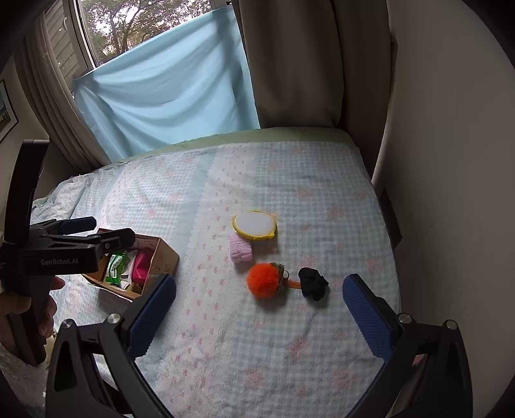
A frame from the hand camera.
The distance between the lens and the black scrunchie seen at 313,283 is 14.6 in.
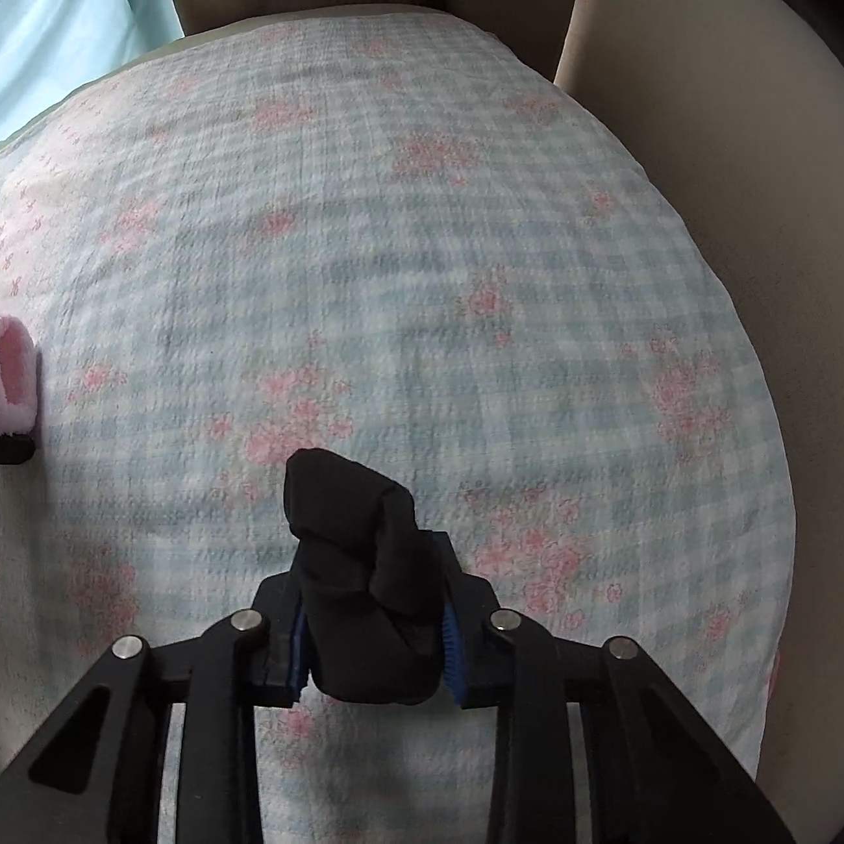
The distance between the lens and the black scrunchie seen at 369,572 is 3.8 in.
